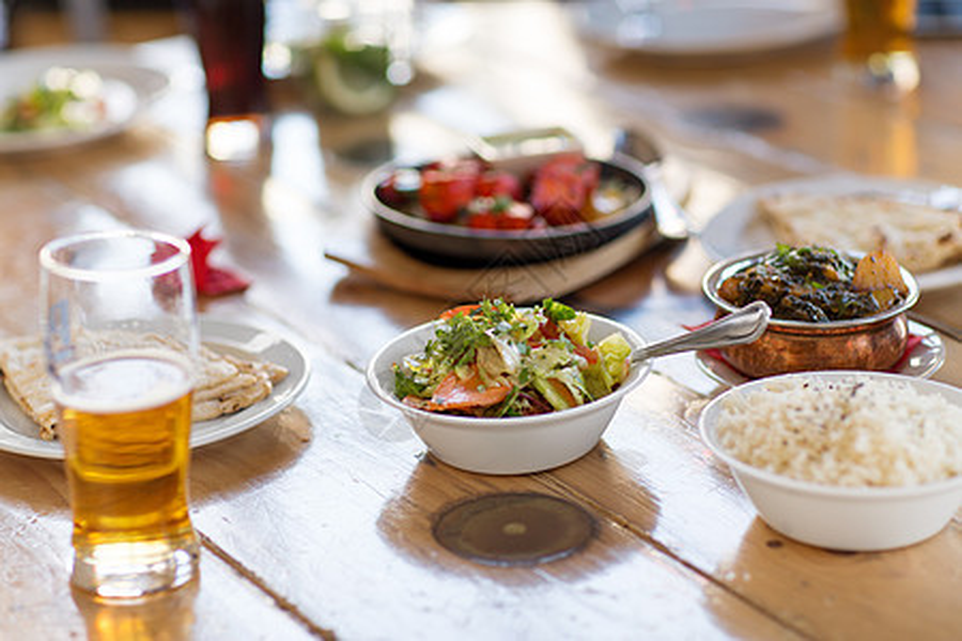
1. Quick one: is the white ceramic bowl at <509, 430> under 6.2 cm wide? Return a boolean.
False
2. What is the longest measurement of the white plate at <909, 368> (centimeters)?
14 cm
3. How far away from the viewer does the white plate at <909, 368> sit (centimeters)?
115 cm
